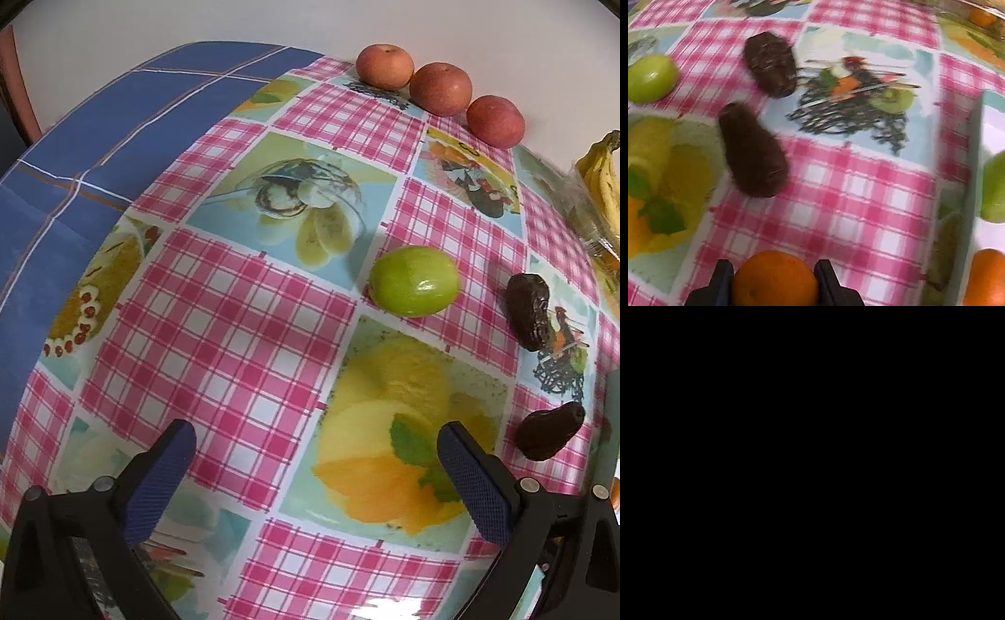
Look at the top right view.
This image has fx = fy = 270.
closer: the spot at column 829, row 235 or the orange at column 775, row 296: orange at column 775, row 296
estimated depth of the spot at column 739, row 197 (millimetres): 146
camera range to the spot at column 775, row 213 (millimetres): 142
closest between the spot at column 774, row 143 and the spot at column 947, row 118: spot at column 774, row 143
range the spot at column 829, row 235 to the orange at column 775, row 296 (millimetres): 56
distance camera to the spot at column 901, row 230 (millimetres): 138
